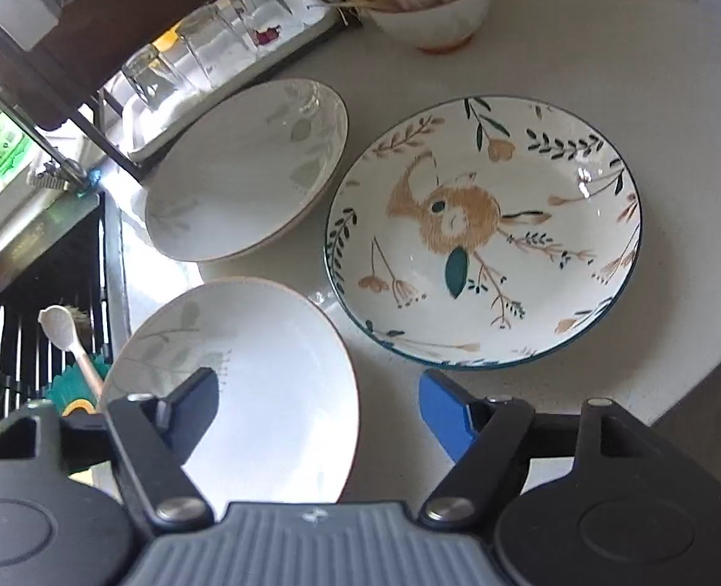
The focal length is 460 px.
What is the Euclidean distance between point (6, 350) and point (416, 81)? Answer in centimetres.
=> ~56.1cm
Which one is closer to the lens, point (236, 341) or point (388, 30), in this image?
=> point (236, 341)
camera to point (117, 25) distance pls
Answer in centimetres.
=> ~36.7cm
